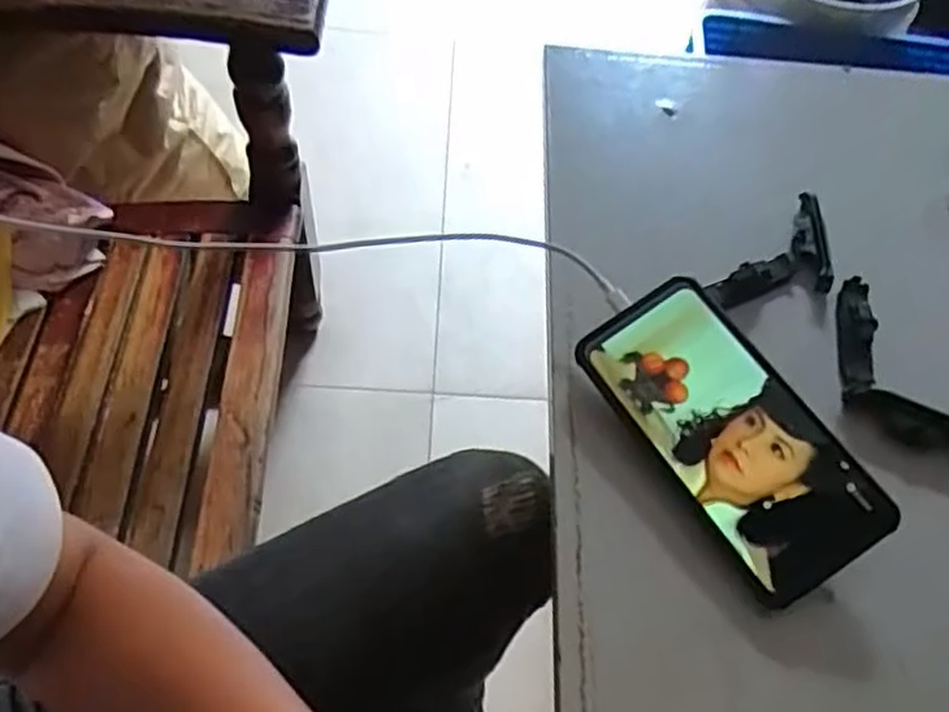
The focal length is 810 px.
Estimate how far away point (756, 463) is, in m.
0.416
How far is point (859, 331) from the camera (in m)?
0.474
